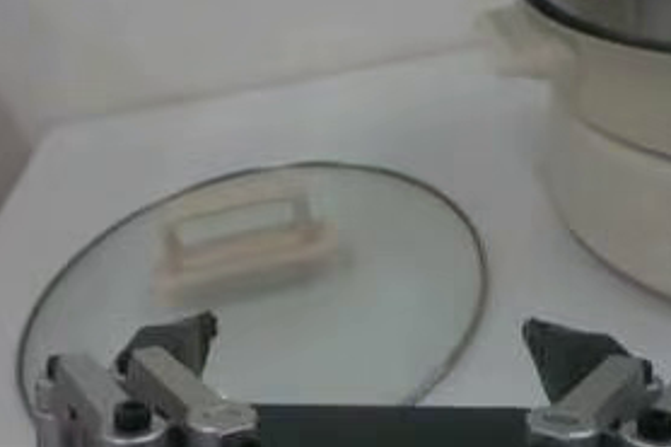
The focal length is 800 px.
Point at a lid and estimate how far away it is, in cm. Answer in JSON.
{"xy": [324, 252], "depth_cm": 46.0}
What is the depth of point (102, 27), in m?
0.726
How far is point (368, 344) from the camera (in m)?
0.424
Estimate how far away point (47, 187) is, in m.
0.648
